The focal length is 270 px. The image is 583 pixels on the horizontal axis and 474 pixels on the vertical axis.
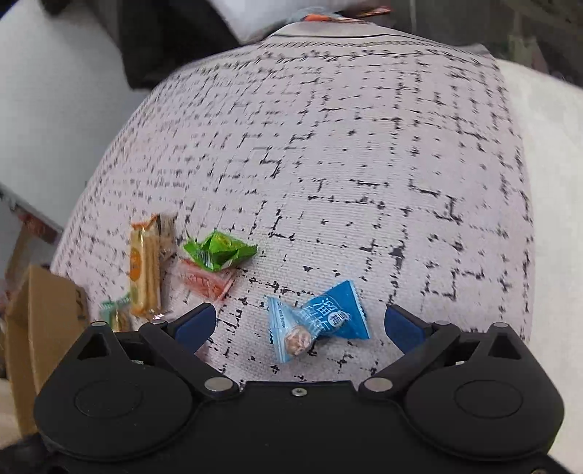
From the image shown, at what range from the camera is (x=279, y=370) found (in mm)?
176

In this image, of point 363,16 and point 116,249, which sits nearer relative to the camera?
point 116,249

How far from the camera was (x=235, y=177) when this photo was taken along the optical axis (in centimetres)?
27.6

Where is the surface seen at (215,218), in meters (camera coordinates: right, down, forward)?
(-0.084, -0.022, 0.263)

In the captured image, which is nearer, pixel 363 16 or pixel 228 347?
pixel 228 347

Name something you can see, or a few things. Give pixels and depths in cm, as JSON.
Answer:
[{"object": "orange-pink sachet", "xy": [204, 281], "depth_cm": 20.9}, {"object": "crumpled green wrapper", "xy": [219, 252], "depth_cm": 19.6}, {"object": "small blue twist-wrapped candy", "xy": [317, 321], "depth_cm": 15.6}]

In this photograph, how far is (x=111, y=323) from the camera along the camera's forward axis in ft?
0.758

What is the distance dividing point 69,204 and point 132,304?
1289 mm

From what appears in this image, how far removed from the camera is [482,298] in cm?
15.8

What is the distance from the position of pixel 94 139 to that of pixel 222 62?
1.146 meters

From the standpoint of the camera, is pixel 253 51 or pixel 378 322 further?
pixel 253 51

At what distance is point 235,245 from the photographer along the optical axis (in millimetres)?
210

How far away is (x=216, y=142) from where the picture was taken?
309 mm

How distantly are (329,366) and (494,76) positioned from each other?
375 millimetres

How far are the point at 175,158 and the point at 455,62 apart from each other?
38.9 centimetres

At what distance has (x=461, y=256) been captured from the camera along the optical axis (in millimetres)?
174

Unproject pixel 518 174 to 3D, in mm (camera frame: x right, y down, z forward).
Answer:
(200, -60, 183)

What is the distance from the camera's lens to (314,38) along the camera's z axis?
0.343 metres
